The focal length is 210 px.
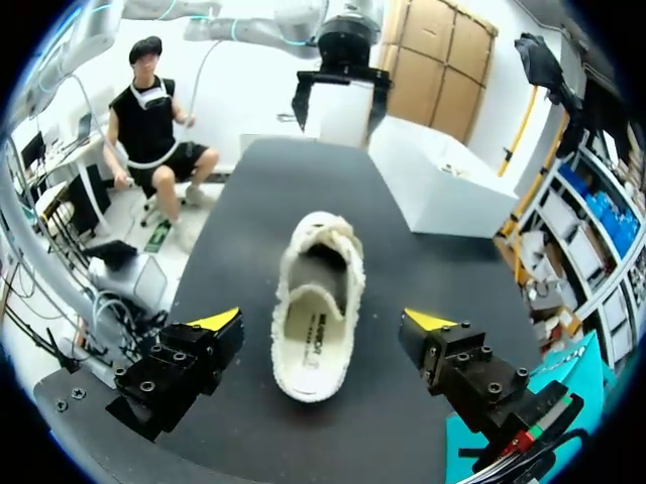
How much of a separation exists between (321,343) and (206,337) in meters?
0.159

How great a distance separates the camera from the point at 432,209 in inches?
14.23

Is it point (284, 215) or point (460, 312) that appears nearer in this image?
point (460, 312)

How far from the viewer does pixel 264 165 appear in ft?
1.637

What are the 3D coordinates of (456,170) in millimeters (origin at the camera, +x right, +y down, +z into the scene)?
(394, -202, 525)

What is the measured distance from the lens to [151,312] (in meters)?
0.703

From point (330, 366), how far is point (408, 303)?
6.32 inches

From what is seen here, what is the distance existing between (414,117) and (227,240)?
4.582 ft

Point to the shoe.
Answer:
(315, 292)

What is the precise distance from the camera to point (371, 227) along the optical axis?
1.288ft

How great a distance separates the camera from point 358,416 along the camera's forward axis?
171 mm

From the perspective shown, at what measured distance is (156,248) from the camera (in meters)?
1.099

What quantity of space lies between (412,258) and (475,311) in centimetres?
15.6

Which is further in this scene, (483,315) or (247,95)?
(247,95)

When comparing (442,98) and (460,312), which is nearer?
(460,312)

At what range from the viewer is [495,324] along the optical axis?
0.268 meters

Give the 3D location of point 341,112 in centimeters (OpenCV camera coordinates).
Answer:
(12.0, -86.1, 127.3)

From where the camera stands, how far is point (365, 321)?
26.1cm
